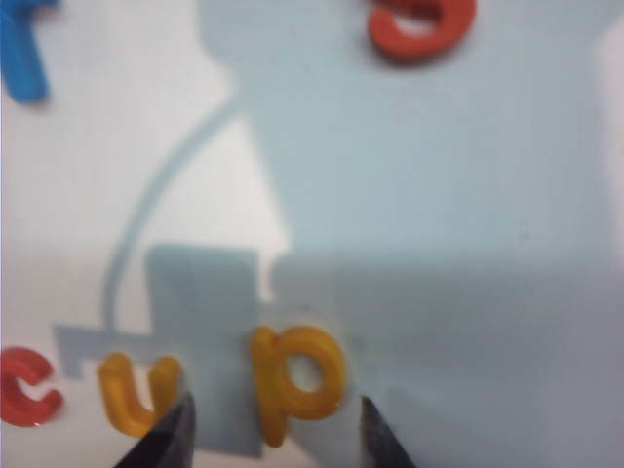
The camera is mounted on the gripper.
What is the depth value of the surface at (x=161, y=273)?
111 mm.
What's the spatial distance between the surface at (x=190, y=142) and the surface at (x=509, y=317)?
I'd say 81 mm.
Distance of the surface at (x=610, y=354) from the lens?
About 99 mm from the camera.
Tell me the distance from the camera to the surface at (x=190, y=142).
Looks like 98 mm.
Determine whether the surface at (x=551, y=403) is located at a distance greater than 50 mm from the camera. Answer yes or no.
yes
